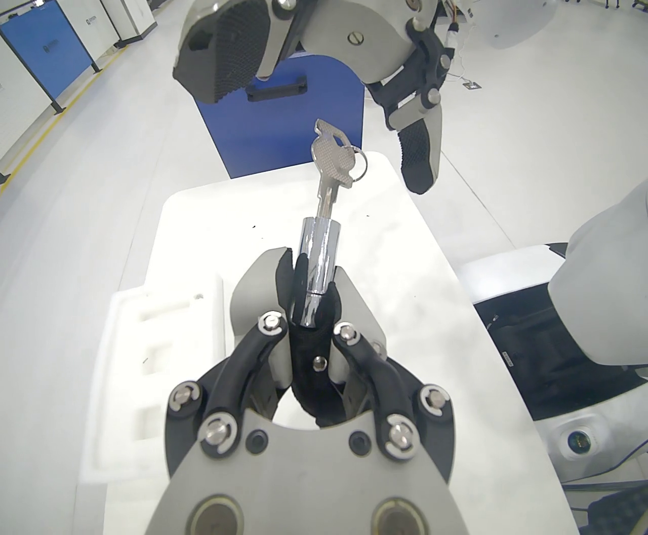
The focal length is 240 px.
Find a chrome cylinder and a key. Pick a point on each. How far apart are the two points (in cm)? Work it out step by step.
Chrome cylinder: at (320, 233), depth ≈ 11.6 cm
Key: at (334, 160), depth ≈ 11.9 cm
Difference across the image ≈ 3.7 cm
Depth difference = 11.9 - 11.6 = 0.3 cm
Straight-line distance = √(difference across the image² + depth difference²) = √(3.7² + 0.3²) = 3.7 cm
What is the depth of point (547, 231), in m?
1.175
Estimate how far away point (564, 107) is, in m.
1.722
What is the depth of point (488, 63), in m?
2.192
